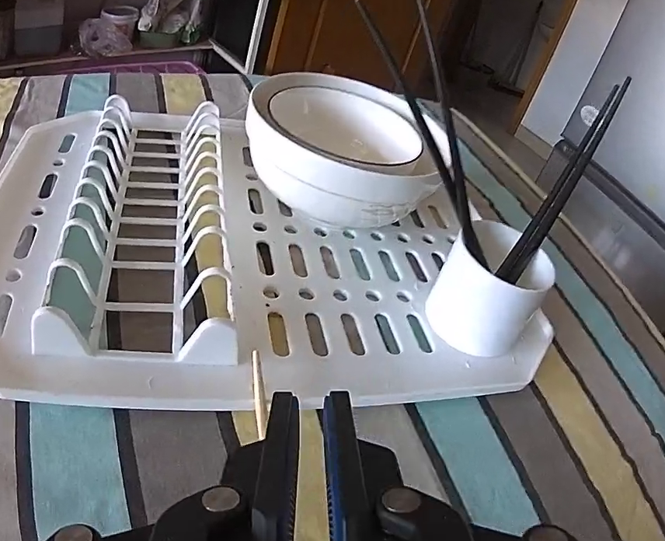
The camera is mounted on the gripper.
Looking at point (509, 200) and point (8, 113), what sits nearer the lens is point (8, 113).
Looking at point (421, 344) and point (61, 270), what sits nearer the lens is point (61, 270).
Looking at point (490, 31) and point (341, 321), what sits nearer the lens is point (341, 321).
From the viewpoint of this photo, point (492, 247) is 30.7cm away.
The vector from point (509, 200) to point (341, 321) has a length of 30.1cm.
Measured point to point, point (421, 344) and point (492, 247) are 8.1cm apart.
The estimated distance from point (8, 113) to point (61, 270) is 26.5cm.
